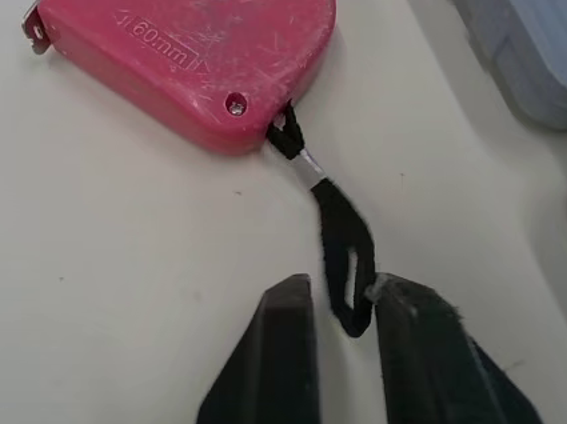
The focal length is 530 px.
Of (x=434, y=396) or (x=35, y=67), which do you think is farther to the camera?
(x=35, y=67)

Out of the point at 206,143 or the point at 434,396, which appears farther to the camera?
the point at 206,143

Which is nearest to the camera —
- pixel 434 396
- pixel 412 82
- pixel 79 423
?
pixel 434 396

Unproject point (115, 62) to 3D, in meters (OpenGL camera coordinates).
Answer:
(-0.036, 0.032, -0.115)

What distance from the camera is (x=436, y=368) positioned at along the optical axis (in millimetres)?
66

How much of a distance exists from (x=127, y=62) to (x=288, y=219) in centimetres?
4.9

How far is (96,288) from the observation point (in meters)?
0.11

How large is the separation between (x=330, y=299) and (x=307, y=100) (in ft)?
0.17

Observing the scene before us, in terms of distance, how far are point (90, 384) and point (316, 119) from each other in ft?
0.26

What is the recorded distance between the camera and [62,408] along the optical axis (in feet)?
0.34

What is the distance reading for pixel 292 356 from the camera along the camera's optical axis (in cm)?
6.9

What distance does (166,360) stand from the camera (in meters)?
0.11

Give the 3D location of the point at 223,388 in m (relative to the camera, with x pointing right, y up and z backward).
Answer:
(-0.008, -0.024, -0.069)

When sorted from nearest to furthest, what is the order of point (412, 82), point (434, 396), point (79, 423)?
point (434, 396) < point (79, 423) < point (412, 82)

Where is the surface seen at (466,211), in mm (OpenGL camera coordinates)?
(46, 0, -129)

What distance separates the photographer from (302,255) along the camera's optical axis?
0.386ft

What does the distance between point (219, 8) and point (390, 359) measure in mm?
84

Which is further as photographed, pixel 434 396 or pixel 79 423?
pixel 79 423

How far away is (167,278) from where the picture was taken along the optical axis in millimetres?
115

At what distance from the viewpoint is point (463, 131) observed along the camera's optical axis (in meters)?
0.14

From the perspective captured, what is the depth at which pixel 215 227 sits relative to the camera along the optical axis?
120mm

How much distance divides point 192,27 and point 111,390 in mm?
79
